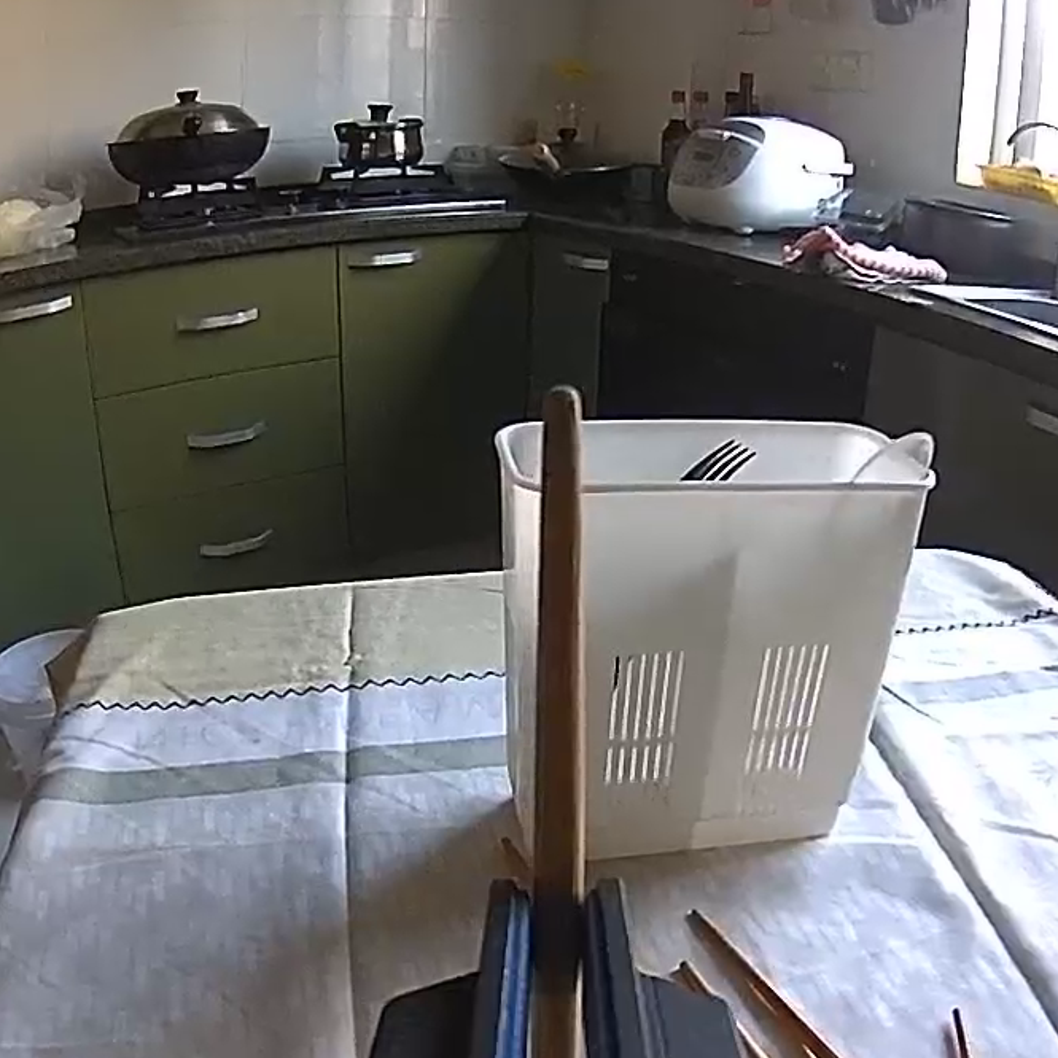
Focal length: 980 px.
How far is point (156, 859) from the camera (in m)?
0.366
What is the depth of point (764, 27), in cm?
174.1
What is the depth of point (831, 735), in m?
0.359
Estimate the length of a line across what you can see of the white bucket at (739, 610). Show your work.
Real size ≈ 16.3 cm
Edges: (758, 422), (758, 840)
Size in pixels = 840 − 422 = 418 px
